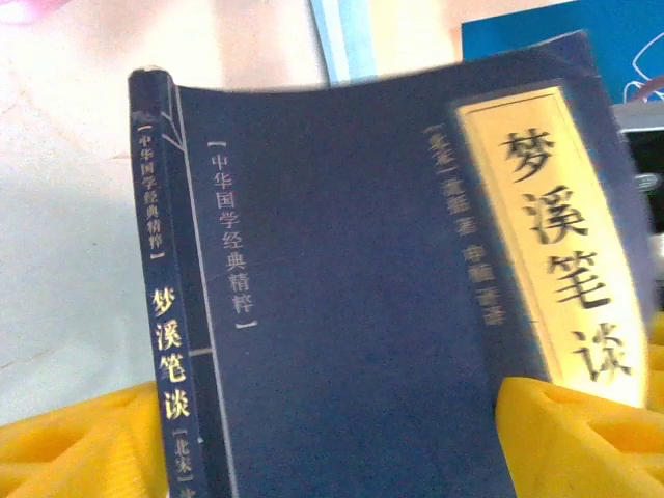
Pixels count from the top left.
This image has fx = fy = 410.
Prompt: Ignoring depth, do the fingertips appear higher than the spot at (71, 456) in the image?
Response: yes

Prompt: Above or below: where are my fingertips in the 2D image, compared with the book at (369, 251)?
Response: below

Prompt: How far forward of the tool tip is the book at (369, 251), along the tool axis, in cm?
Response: about 2.2 cm

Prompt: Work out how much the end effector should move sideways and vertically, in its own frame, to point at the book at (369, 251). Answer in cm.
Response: 0.7 cm to the right; 2.6 cm up

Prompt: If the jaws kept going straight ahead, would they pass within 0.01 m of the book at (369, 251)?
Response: no

